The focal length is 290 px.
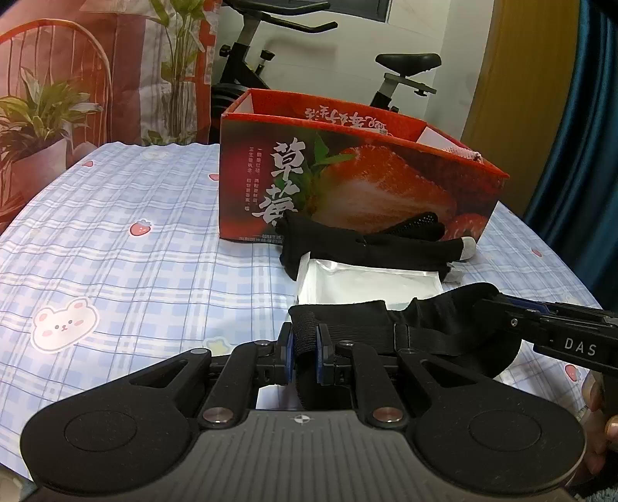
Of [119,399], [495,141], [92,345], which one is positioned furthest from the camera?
[495,141]

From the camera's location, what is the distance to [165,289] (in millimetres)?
224

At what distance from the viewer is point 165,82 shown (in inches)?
25.07

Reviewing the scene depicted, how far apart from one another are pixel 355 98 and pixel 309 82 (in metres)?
0.23

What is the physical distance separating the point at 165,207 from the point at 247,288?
0.566 ft

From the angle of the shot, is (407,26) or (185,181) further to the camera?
(407,26)

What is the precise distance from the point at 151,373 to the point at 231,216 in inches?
8.48

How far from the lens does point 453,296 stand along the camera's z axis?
0.20 meters

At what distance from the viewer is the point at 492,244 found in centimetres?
38.5

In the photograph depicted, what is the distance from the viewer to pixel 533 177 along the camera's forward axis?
673mm

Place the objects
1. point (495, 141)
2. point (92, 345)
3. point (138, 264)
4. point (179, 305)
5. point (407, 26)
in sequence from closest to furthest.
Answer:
1. point (92, 345)
2. point (179, 305)
3. point (138, 264)
4. point (495, 141)
5. point (407, 26)

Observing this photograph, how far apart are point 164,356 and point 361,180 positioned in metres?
0.22

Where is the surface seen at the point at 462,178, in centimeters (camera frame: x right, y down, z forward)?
(16.3, -8.5, 25.5)

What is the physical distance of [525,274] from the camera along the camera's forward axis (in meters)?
0.33

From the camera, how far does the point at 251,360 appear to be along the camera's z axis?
88 mm

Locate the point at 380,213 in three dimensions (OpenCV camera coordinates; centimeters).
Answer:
(7.7, -4.8, 27.8)

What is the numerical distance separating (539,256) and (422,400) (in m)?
0.51

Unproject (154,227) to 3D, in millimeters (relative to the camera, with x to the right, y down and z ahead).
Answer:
(-164, -38, 289)

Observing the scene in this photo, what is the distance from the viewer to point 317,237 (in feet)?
0.83

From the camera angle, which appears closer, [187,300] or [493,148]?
[187,300]

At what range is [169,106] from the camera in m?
0.71

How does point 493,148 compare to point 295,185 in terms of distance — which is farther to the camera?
point 493,148

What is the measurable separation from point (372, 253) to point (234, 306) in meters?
0.13
